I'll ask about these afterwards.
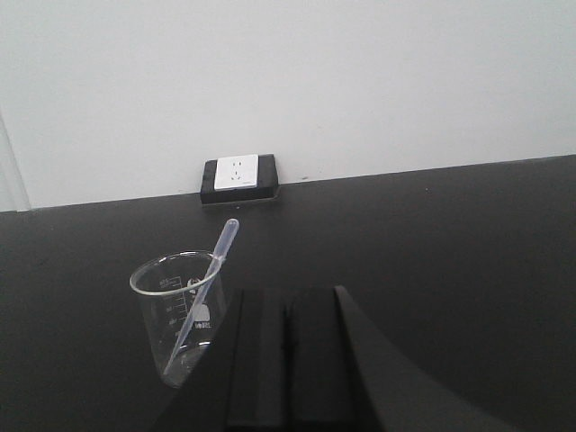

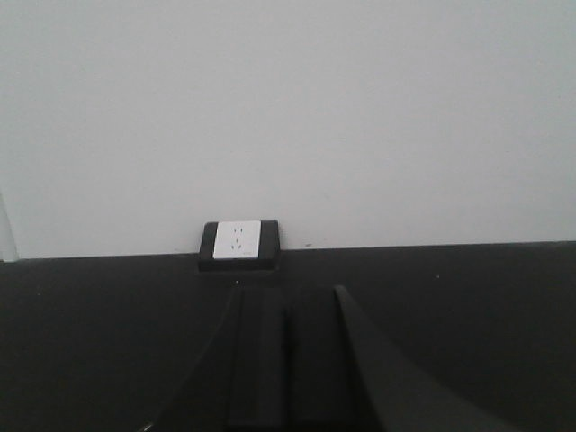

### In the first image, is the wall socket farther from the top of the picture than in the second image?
No

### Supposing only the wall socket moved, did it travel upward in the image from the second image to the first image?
Yes

